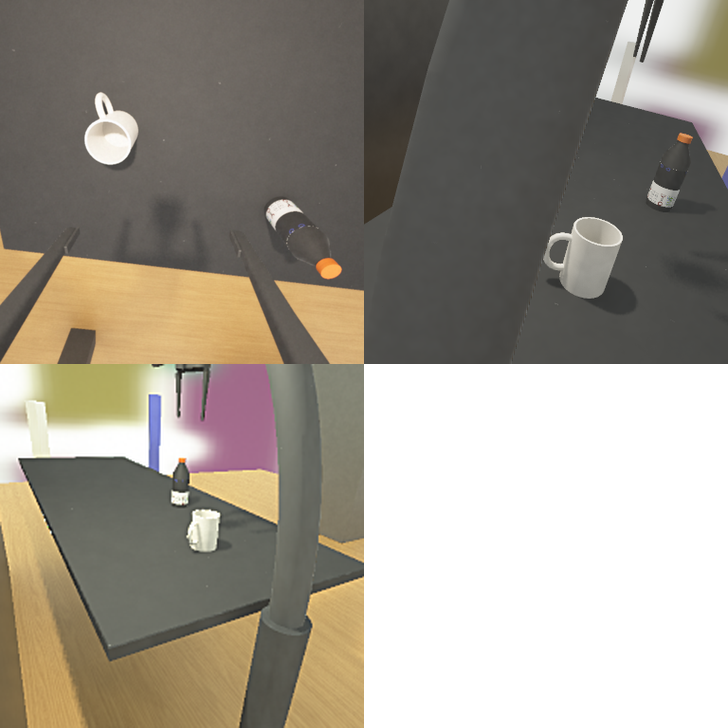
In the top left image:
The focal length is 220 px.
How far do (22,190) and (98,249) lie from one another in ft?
0.746

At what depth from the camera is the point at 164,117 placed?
426 mm

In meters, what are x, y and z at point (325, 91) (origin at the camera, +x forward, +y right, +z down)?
(0.426, 0.259, -0.166)

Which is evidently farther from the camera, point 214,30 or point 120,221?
point 120,221

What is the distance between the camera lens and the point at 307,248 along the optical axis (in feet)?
1.284

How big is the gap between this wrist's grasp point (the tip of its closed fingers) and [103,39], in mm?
373

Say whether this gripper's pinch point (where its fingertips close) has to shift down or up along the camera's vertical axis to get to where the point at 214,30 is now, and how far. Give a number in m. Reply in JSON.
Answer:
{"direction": "up", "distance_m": 0.282}

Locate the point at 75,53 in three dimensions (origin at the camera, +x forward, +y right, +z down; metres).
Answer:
(0.370, -0.185, -0.222)

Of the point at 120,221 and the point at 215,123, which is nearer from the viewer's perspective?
the point at 215,123

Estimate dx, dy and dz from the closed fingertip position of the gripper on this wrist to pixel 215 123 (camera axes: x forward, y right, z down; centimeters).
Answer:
(30.1, 8.2, -14.4)

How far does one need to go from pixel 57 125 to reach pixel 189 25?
0.299 metres

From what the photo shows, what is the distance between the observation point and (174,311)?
185.3 cm

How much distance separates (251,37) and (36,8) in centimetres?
35.3

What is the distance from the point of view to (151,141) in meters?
0.444

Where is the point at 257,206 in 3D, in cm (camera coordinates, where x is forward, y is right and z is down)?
(52.5, 17.2, 5.6)

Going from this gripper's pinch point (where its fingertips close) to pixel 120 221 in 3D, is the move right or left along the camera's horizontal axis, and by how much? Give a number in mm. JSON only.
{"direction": "left", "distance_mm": 132}

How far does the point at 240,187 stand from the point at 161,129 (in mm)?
215

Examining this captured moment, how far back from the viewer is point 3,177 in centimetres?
45.6

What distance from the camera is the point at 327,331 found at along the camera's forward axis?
6.721 ft

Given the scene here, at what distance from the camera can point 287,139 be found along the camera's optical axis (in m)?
0.460

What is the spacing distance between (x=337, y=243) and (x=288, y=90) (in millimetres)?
405

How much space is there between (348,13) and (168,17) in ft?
0.944

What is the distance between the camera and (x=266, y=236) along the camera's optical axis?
563mm

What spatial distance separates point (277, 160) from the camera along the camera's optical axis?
479 mm
